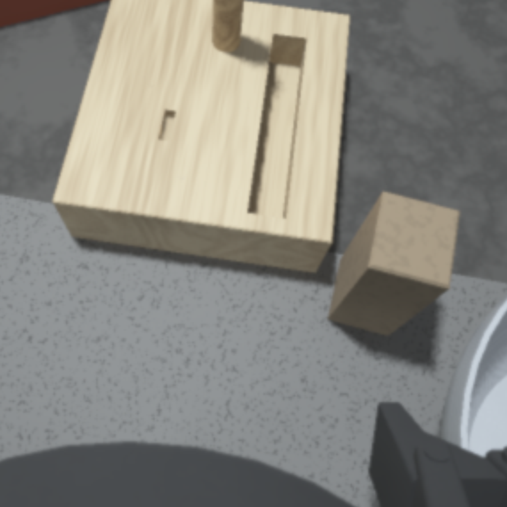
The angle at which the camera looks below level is 66°.
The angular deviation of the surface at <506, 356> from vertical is 42°.
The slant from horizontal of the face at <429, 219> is 0°.
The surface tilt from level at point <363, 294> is 90°.
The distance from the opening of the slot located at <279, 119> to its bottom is 0.6in.
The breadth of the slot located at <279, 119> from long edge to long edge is 0.5in.
